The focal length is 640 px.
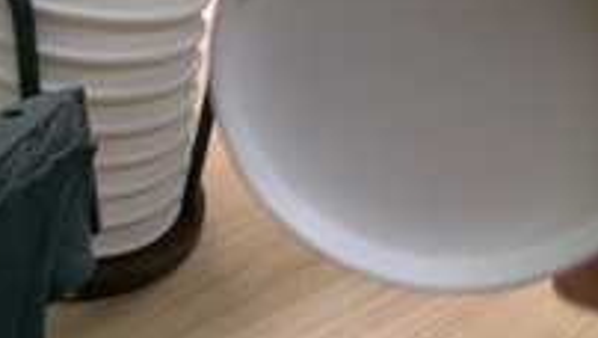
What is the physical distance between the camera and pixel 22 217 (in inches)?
3.01

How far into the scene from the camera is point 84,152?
9.0 cm

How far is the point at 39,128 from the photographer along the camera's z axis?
0.082m

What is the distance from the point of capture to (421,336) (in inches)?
10.72

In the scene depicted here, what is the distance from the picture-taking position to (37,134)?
0.082 meters

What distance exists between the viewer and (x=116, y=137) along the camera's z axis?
9.18 inches

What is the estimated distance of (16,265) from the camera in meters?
0.076

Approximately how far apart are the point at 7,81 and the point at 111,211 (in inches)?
2.47

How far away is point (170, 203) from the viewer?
0.274 meters

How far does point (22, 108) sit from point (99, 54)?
13.2 cm

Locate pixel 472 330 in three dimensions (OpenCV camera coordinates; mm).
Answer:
(74, 68, 279)

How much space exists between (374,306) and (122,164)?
0.399 ft

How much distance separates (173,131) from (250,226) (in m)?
0.078

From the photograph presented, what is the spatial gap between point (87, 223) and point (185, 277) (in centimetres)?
18.9

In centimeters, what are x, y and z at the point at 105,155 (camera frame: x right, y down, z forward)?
(-7.0, -0.5, 23.5)

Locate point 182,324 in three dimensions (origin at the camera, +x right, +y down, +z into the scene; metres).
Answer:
(-0.044, 0.059, 0.256)

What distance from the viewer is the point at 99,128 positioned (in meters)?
0.227
